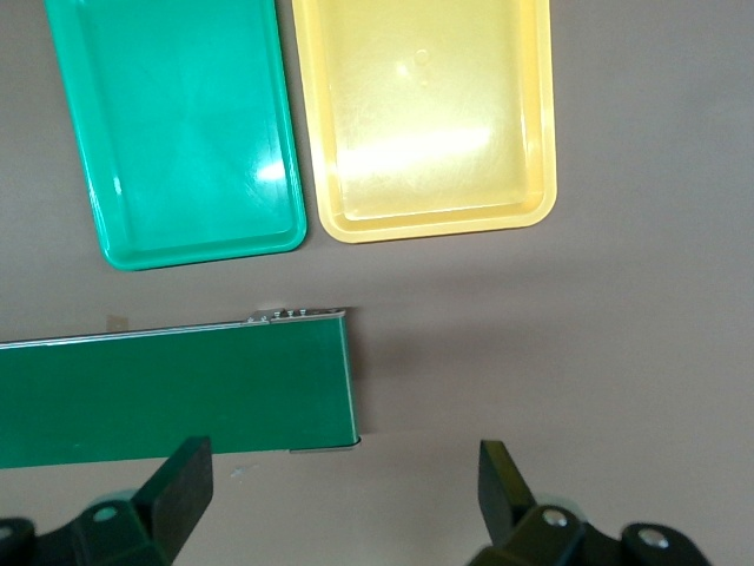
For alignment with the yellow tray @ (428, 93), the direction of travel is right.
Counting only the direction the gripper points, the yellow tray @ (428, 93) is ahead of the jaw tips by 38 cm.
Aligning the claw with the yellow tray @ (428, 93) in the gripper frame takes 7 cm to the right and 23 cm up.
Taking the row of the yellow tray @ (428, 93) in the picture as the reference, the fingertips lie below it.
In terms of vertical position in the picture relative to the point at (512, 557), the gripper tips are further up.
